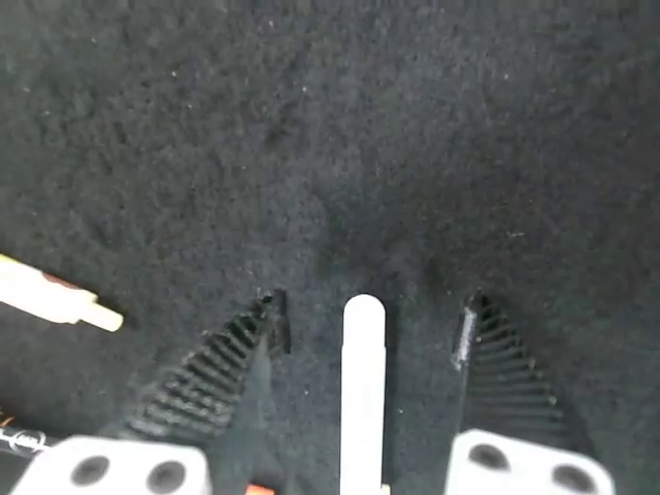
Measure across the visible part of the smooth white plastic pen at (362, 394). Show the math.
Physical size ≈ 1.4 cm
Edges: (341, 394), (384, 395)
Apparent size = √((384 - 341)² + (395 - 394)²) = 43 px
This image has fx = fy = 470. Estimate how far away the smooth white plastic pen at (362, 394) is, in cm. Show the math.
Distance from the camera = focal length · physical size / apparent size = 470 · 1.4 / 43 = 15.3 cm
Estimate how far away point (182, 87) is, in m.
0.142
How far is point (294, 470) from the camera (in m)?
0.170
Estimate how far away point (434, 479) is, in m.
0.162
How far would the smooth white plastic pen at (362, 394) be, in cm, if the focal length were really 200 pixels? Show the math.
Distance from the camera = focal length · physical size / apparent size = 200 · 1.4 / 43 = 6.5 cm
